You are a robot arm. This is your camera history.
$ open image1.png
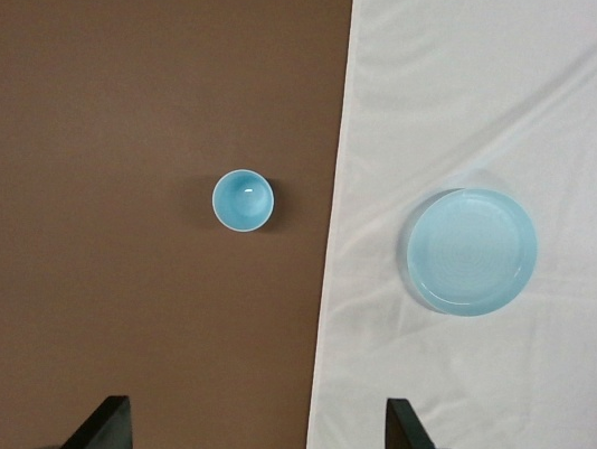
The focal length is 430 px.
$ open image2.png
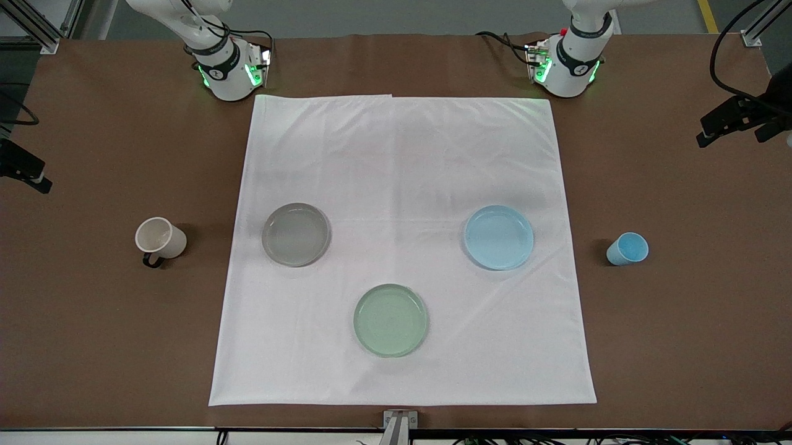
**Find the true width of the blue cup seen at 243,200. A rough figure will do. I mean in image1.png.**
3 in

